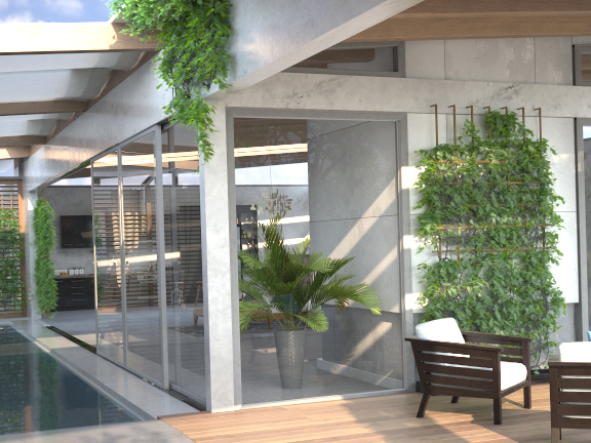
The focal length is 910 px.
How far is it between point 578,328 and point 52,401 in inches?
214

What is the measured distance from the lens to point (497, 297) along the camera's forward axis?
29.0ft

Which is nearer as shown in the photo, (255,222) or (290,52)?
(290,52)

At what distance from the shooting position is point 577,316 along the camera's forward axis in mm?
9479

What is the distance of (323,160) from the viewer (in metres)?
8.36

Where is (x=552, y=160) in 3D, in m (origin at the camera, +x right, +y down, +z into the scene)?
(2.62, -0.62, 9.35)

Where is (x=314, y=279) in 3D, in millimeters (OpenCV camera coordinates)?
(172, 529, 8286)

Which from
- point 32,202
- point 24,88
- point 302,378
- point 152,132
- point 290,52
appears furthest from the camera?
point 32,202

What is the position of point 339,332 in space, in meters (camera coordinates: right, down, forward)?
(0.40, 1.03, 8.37)

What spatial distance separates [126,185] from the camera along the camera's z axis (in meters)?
10.7

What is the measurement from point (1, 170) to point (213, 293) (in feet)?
44.9

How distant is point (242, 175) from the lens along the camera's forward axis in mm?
8046

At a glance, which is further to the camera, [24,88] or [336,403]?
[24,88]

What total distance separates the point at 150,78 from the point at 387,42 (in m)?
2.53

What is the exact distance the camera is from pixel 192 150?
8.49 m

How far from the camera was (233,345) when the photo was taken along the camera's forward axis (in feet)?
26.0

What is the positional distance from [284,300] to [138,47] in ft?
9.64

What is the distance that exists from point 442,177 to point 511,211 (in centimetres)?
80

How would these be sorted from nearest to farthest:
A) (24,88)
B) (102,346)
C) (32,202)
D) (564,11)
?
(564,11) < (24,88) < (102,346) < (32,202)

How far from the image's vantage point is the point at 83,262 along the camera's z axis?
22434mm

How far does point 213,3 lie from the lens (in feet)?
23.4

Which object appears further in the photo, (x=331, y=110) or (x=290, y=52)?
(x=331, y=110)

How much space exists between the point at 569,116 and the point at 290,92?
3101 mm
